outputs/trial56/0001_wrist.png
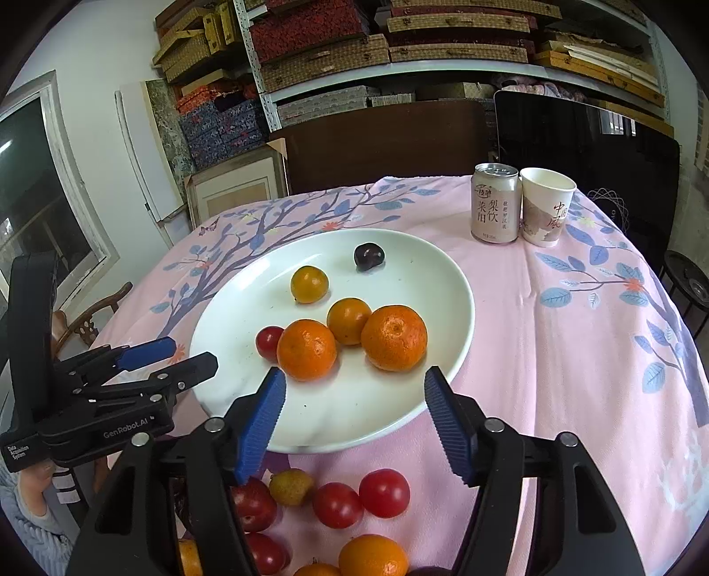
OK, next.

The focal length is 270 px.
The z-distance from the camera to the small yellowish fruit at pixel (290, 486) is 13.2 cm.
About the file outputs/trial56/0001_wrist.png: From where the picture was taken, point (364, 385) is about 19.6 cm away.
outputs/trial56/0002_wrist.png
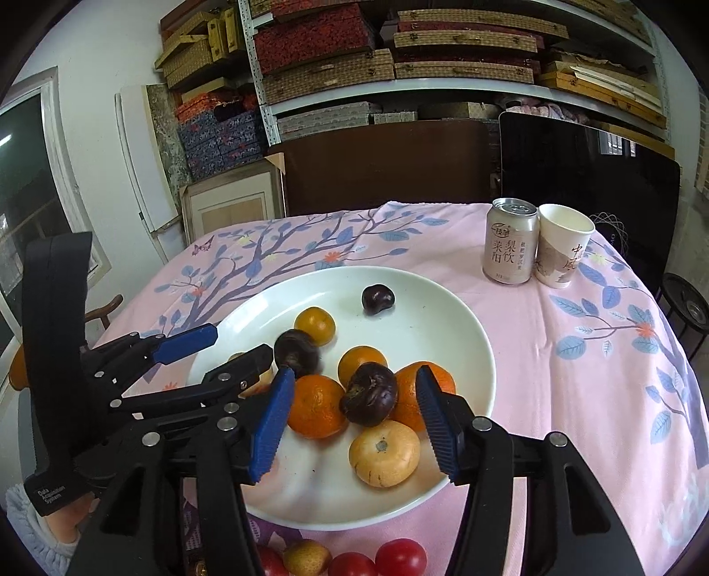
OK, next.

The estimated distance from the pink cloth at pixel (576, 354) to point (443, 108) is 106.9 cm.
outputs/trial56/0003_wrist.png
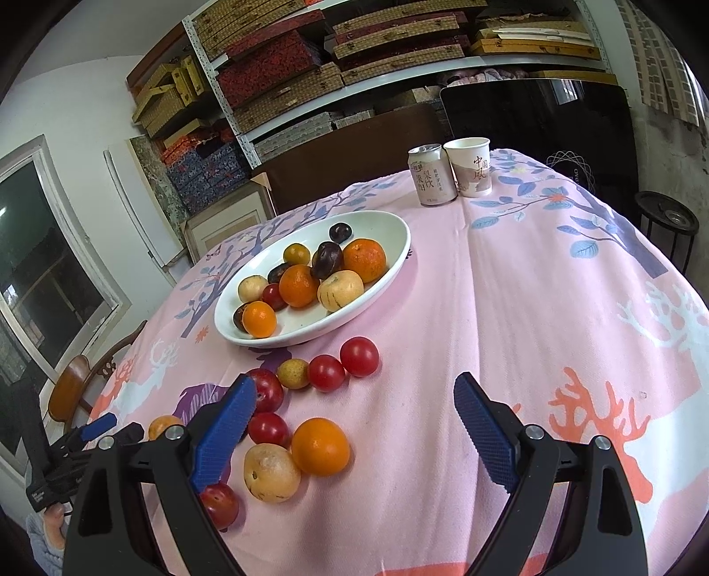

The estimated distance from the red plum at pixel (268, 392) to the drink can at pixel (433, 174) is 35.6 cm.
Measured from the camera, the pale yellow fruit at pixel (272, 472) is 13.7 cm away.
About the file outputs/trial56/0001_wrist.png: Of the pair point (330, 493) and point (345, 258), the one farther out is point (345, 258).
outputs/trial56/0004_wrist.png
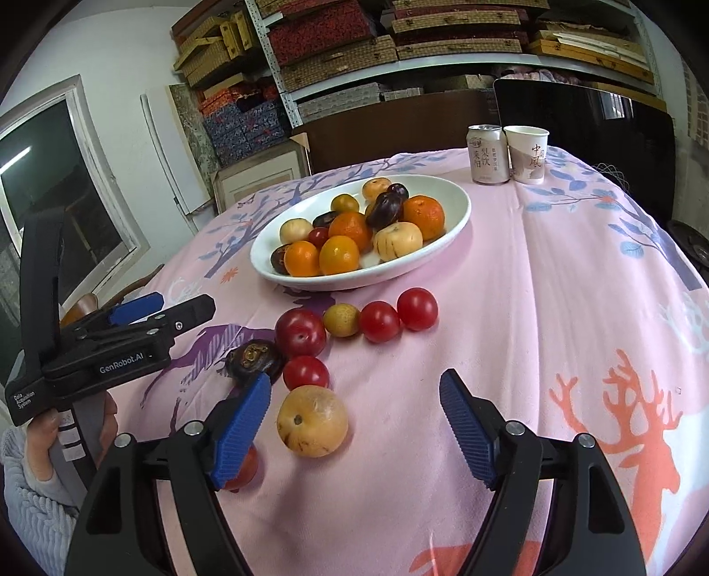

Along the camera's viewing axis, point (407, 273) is 24.5 cm out.
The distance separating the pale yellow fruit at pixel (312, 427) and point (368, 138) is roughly 121.0 cm.
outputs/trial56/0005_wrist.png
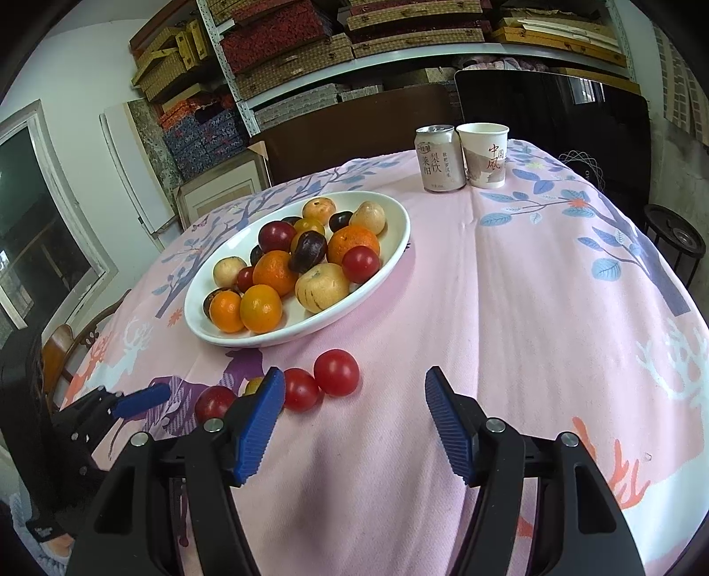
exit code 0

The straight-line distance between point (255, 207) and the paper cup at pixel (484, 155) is 44.4 cm.
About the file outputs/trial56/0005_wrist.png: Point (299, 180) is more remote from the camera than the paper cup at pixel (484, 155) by 28.9 cm.
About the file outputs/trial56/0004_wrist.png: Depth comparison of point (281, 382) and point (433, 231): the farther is point (433, 231).
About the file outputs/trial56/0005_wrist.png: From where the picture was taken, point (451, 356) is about 16.9 cm away.
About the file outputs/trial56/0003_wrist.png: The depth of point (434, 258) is 28.8 cm.
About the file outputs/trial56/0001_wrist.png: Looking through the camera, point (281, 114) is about 97.5 cm away.
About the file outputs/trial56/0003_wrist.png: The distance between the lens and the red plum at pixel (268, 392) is 19.6 cm.
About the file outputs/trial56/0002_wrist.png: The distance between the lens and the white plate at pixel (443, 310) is 24.4 cm.
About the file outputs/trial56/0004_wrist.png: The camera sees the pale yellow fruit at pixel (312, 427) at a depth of 12.9 cm.
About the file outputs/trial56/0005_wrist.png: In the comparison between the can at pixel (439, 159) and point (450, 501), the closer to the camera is point (450, 501).
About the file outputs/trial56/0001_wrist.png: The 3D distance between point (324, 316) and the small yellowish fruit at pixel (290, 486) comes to 16.2 cm.
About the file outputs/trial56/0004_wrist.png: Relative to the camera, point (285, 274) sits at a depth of 27.2 cm.
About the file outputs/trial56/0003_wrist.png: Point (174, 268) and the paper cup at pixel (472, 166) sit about 160.9 cm from each other.
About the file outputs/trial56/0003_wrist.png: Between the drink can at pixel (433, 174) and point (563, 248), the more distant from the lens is the drink can at pixel (433, 174).
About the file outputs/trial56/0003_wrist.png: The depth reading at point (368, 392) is 19.4 cm.
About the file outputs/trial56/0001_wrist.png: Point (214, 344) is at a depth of 23.9 cm.
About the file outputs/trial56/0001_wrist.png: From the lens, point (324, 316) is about 26.2 cm away.
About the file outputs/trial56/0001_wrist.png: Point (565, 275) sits 22.9 cm from the camera.
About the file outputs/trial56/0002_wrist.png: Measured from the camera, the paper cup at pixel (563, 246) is 22.6 cm away.
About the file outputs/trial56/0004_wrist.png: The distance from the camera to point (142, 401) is 21.1 cm.
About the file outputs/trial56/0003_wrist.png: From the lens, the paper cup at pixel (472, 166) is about 33.2 cm away.
